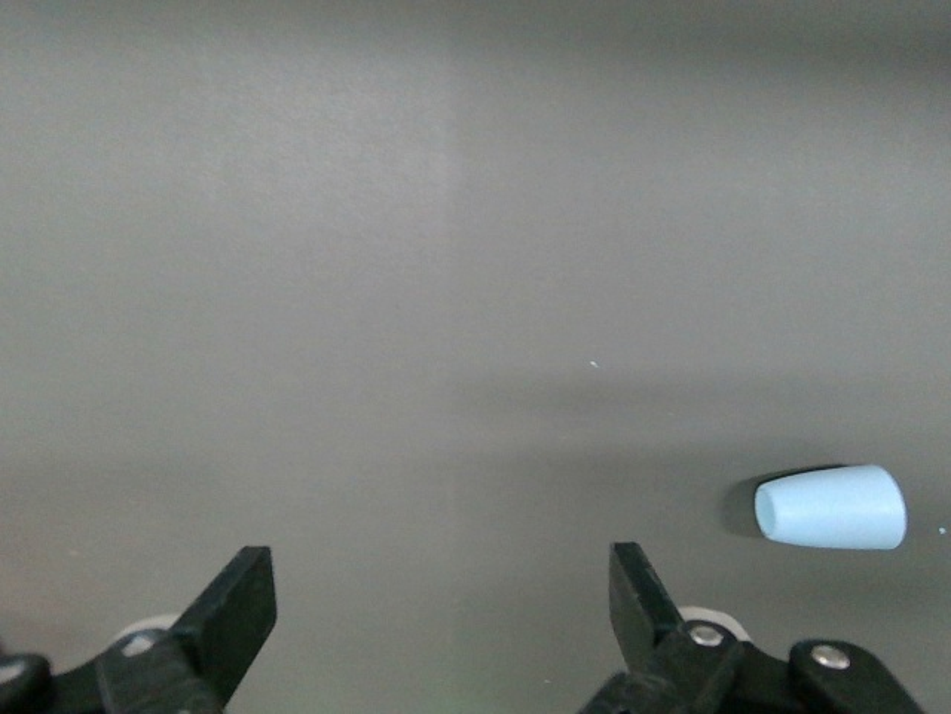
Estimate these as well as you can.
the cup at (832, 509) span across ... 7.4 cm.
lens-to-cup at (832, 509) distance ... 51.9 cm.
